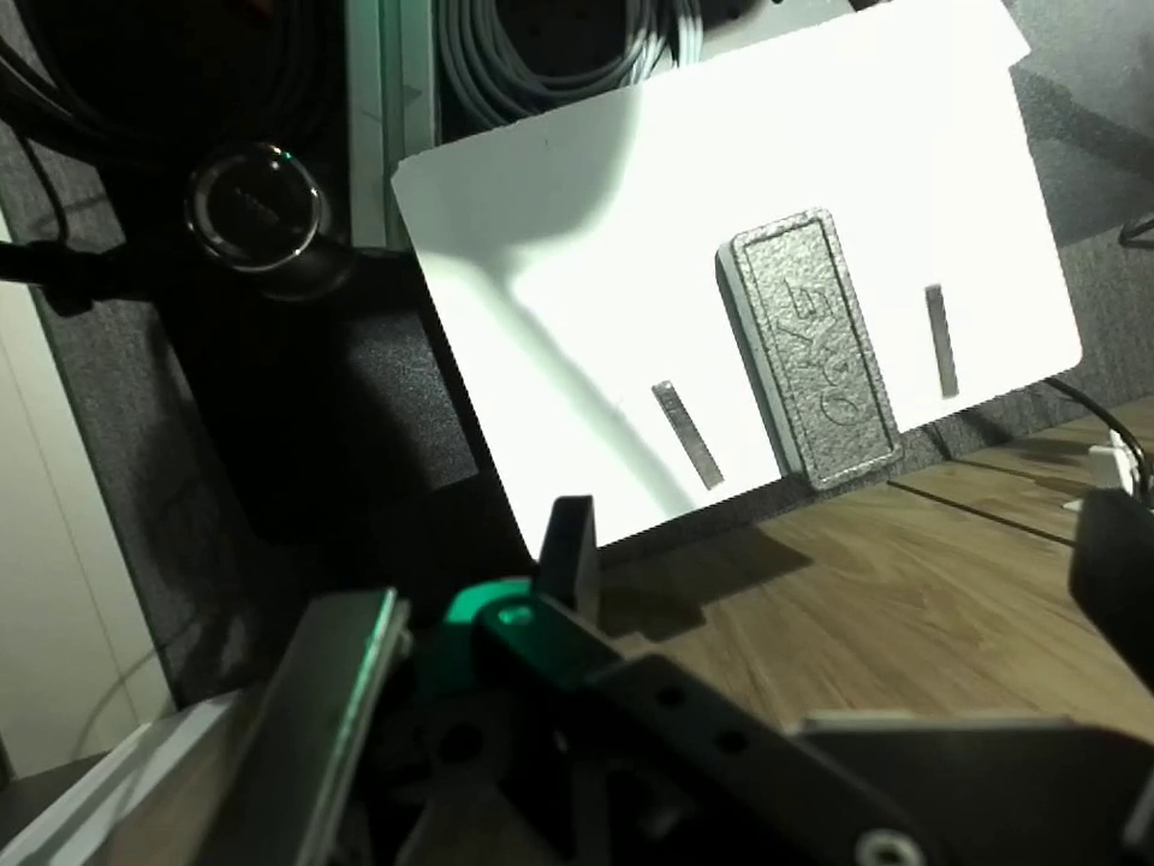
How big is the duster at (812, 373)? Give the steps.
Real size ≈ 12.9 cm
Edges: (766, 224), (846, 481)
Apparent size = √((846 − 766)² + (481 − 224)²) = 269 px
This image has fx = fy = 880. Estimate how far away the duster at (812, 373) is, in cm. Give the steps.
Depth = focal length × real size / apparent size = 880 × 12.9 / 269 = 42.2 cm
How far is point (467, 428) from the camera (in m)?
0.446
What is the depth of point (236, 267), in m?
0.374
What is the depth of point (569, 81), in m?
0.445
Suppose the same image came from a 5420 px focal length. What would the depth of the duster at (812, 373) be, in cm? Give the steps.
Depth = focal length × real size / apparent size = 5420 × 12.9 / 269 = 259.9 cm
